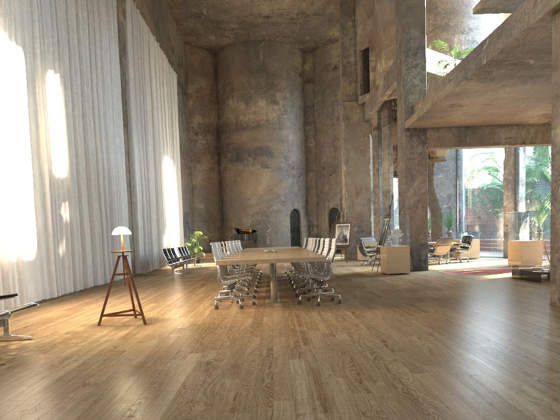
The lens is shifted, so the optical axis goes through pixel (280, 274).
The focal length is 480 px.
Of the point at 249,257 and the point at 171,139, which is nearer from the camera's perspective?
the point at 249,257

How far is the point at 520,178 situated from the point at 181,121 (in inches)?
784

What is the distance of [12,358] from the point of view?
4621 millimetres

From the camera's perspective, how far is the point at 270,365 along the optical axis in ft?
13.3

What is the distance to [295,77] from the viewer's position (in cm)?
2668

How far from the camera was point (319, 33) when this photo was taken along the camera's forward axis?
25080 millimetres

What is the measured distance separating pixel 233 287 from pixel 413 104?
8.35 metres

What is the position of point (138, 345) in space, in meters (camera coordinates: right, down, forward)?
(-1.48, 0.73, 5.01)

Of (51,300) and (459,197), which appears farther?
(459,197)

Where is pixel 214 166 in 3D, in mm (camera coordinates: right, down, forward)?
(-3751, -6175, 27359)

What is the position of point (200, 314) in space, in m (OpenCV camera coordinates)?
(-1.13, 0.57, 6.90)

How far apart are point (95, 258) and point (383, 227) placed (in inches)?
1369

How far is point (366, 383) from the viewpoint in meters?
3.46

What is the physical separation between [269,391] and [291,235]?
24.0 m

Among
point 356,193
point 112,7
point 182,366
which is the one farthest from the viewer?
point 356,193

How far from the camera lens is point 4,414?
308 centimetres

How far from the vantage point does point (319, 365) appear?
3983 millimetres

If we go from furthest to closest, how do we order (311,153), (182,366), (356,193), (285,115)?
1. (311,153)
2. (285,115)
3. (356,193)
4. (182,366)

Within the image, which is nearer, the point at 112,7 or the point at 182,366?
the point at 182,366

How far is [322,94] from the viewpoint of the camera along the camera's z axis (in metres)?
27.0

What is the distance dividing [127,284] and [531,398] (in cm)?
1086

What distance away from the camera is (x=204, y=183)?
26.8 metres

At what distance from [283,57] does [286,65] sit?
437 mm
